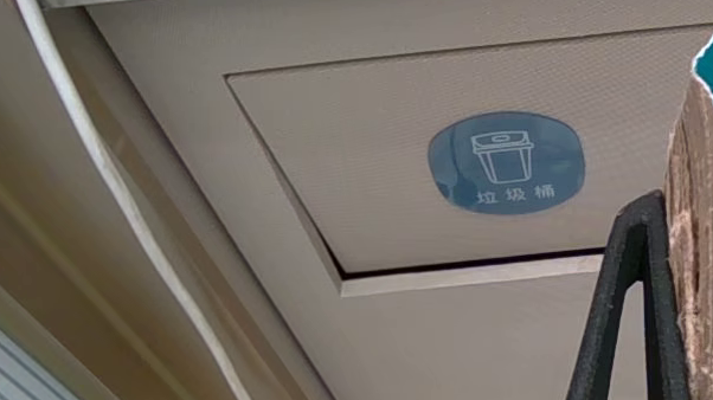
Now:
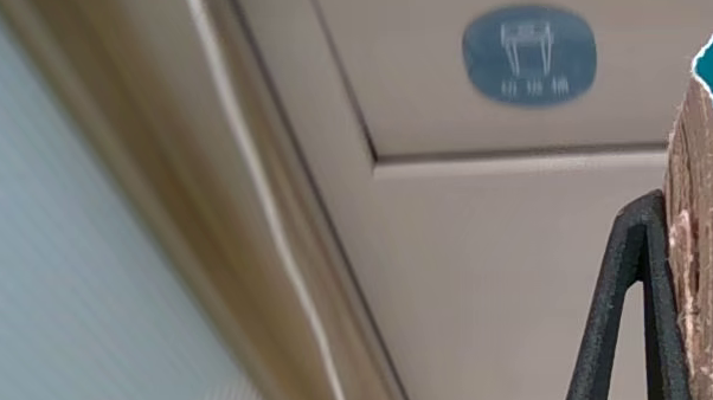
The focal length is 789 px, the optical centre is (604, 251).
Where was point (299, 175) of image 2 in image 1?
[253, 304]
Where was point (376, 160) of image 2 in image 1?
[342, 278]
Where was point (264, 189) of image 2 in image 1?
[208, 337]
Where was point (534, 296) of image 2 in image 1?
[531, 398]
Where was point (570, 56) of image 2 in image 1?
[554, 161]
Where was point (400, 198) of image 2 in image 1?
[372, 315]
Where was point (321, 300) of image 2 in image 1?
out of view
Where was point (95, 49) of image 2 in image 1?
out of view
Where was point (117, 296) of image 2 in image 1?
out of view
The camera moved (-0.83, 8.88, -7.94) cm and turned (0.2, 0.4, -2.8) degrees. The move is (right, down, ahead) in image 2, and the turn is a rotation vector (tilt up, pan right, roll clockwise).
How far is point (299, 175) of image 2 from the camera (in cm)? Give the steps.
Match in image 1: (253, 304)
Lens distortion: small
Corrected for the turn = (253, 304) rotated by (-0.2, -0.4, 2.8) degrees = (244, 290)
Shift in y = 290 - 175 = 115 px
Pixels from centre = 290 - 251 = 39 px
Depth = (focal length * move down - pixels from centre * move ahead) / shift = (789 * 8.88 - 39 * (-7.94)) / 115 = (7006.32 - (-309.66)) / 115 = 7315.98 / 115 = 63.6 cm
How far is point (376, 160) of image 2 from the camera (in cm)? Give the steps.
Match in image 1: (342, 278)
Lens distortion: small
Corrected for the turn = (342, 278) rotated by (-0.2, -0.4, 2.8) degrees = (335, 268)
Shift in y = 268 - 160 = 108 px
Pixels from centre = 268 - 251 = 17 px
Depth = (focal length * move down - pixels from centre * move ahead) / shift = (789 * 8.88 - 17 * (-7.94)) / 108 = (7006.32 - (-134.98)) / 108 = 7141.3 / 108 = 66.1 cm
